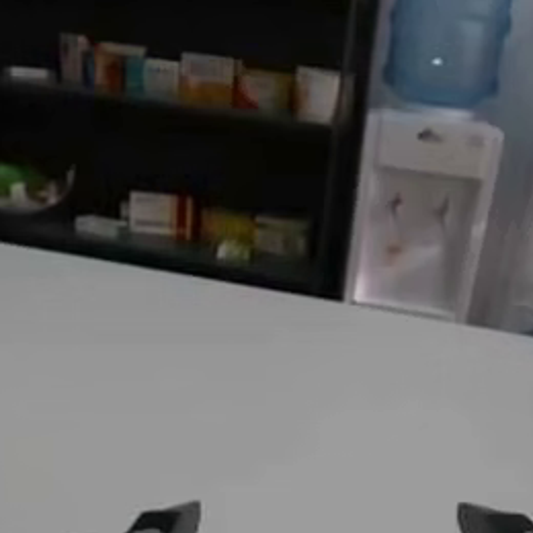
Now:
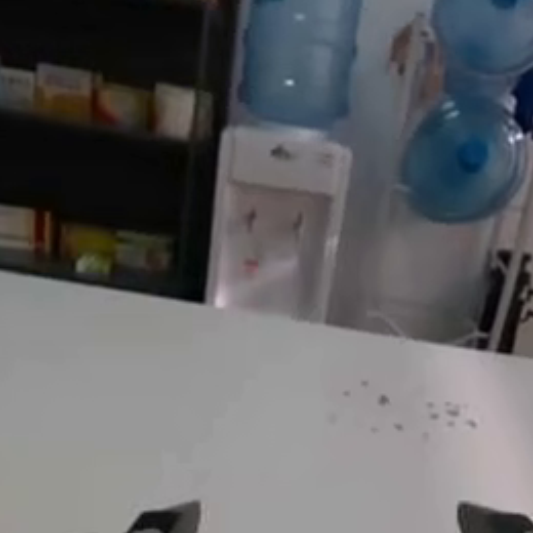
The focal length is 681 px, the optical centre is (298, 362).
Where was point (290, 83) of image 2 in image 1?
[437, 62]
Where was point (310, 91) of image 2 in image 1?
[459, 70]
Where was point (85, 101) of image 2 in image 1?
[227, 88]
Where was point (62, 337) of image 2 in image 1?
[252, 346]
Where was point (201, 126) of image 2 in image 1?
[344, 109]
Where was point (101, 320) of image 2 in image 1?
[285, 328]
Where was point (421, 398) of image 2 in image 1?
out of view
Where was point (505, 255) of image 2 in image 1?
out of view
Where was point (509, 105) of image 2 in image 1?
out of view
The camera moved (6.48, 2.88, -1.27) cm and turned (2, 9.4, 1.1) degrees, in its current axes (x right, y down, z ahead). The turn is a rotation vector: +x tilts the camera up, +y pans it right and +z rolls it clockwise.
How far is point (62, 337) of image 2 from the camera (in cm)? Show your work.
Same point in image 1: (252, 346)
Lens distortion: small
Corrected for the turn = (252, 346) rotated by (-2, -9.4, -1.1) degrees = (137, 372)
Disparity in x = 137 − 62 = 75 px
Pixels from centre = 137 − 298 = -161 px
Depth = (focal length × move right − pixels from centre × move ahead) ÷ disparity = (681 × 6.48 − (-161) × (-1.27)) ÷ 75 = (4412.88 − 204.47) ÷ 75 = 4208.41 ÷ 75 = 56.1 cm
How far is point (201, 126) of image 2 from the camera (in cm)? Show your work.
Same point in image 1: (344, 109)
Lens distortion: small
Corrected for the turn = (344, 109) rotated by (-2, -9.4, -1.1) degrees = (228, 135)
Disparity in x = 228 − 201 = 27 px
Pixels from centre = 228 − 298 = -70 px
Depth = (focal length × move right − pixels from centre × move ahead) ÷ disparity = (681 × 6.48 − (-70) × (-1.27)) ÷ 27 = (4412.88 − 88.9) ÷ 27 = 4323.98 ÷ 27 = 160.1 cm
